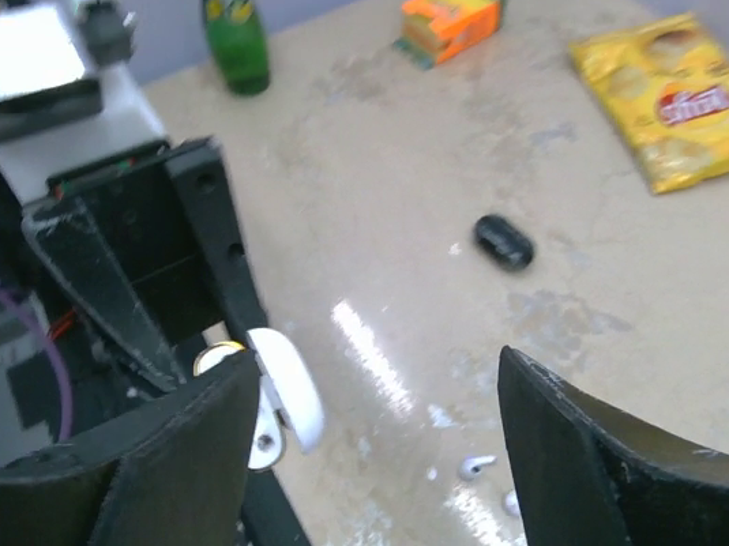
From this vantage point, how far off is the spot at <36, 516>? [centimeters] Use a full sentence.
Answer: The spot at <36, 516> has a depth from the camera of 5 cm.
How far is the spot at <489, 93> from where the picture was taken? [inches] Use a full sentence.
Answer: Looking through the camera, the spot at <489, 93> is about 26 in away.
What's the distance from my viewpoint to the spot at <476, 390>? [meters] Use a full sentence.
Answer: The camera is separated from the spot at <476, 390> by 0.46 m.
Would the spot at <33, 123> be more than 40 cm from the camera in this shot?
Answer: nope
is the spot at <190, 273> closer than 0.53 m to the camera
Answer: yep
